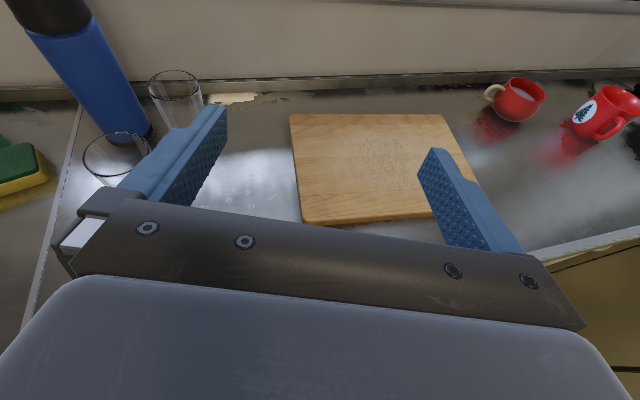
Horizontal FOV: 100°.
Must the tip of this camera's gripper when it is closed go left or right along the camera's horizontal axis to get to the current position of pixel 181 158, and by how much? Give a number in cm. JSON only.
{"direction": "left", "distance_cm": 5.6}

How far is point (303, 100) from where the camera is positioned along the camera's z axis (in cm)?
61.5

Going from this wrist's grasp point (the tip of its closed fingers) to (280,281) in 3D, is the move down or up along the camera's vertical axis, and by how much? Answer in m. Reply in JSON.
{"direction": "down", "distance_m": 0.048}

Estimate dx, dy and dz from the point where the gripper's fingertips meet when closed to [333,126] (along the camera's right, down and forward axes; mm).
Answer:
(23, -120, 405)

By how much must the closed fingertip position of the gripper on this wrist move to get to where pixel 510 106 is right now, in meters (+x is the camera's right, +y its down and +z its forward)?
(0.450, -0.192, 0.492)

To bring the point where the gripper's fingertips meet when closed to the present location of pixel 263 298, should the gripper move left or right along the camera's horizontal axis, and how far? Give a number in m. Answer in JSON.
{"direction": "left", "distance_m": 0.016}

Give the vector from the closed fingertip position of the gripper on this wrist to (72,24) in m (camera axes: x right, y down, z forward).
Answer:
(-0.299, -0.177, 0.169)

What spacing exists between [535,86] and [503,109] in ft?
0.333

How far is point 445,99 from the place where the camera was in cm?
69.4

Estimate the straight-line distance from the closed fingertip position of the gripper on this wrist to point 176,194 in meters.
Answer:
0.084

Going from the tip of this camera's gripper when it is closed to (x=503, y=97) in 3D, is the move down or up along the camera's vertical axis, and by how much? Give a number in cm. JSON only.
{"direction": "up", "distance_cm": 21.6}

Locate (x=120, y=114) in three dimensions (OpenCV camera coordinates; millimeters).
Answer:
(-318, -136, 427)

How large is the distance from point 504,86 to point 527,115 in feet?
0.292

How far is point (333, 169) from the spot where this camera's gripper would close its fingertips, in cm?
34.9

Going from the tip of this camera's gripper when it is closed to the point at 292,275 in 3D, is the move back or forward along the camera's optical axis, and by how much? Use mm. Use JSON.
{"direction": "back", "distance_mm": 93}

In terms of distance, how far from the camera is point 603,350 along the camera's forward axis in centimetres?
106.0

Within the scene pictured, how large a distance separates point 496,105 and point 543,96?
9.9 centimetres

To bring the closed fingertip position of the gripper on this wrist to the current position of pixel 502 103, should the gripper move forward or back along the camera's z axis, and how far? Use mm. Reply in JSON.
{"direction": "forward", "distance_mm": 502}

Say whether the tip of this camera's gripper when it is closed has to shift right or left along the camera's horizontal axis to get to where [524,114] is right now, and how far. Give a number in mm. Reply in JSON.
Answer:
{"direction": "right", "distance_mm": 483}

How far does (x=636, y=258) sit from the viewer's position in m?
0.929
